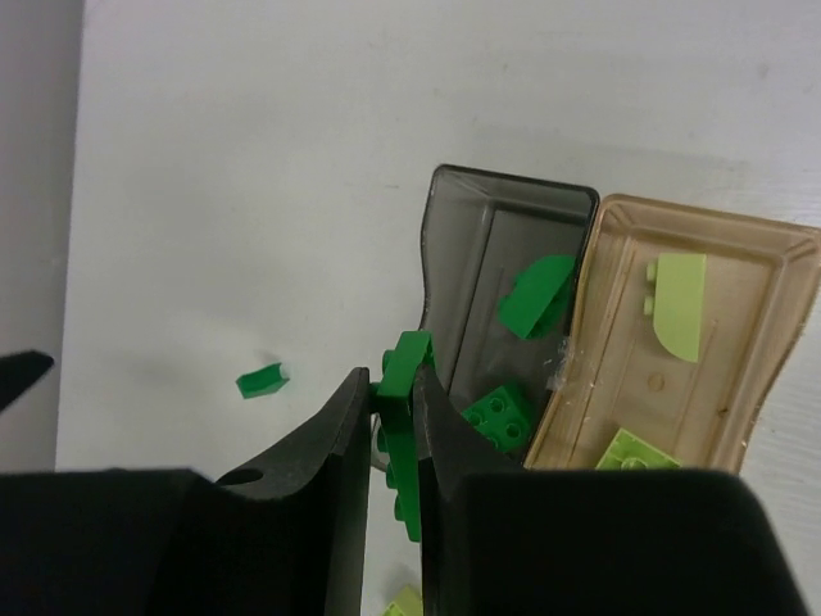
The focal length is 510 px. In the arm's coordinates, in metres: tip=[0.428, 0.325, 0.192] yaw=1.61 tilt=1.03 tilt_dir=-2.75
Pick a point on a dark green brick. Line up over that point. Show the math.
Dark green brick: pixel (404, 379)
Where the gripper would land: (395, 377)
Gap right in the picture ≈ 0.008 m
Gap up in the picture ≈ 0.000 m
Picture right, in the arm's axes = (cos(yaw), sin(yaw)) = (cos(1.61), sin(1.61)) = (-0.039, 0.999)
Picture up, in the arm's axes = (-sin(yaw), cos(yaw)) = (-0.999, -0.039)
Move = gap right * picture right + gap up * picture up = 0.008 * (-0.039, 0.999) + 0.000 * (-0.999, -0.039) = (0.000, 0.008) m
Goal = tip + move = (0.428, 0.325) + (0.000, 0.008) = (0.428, 0.333) m
Length of the move = sqrt(0.000^2 + 0.008^2) = 0.008 m
Lined up to begin with (within 0.02 m)? 0.008 < 0.02, so yes
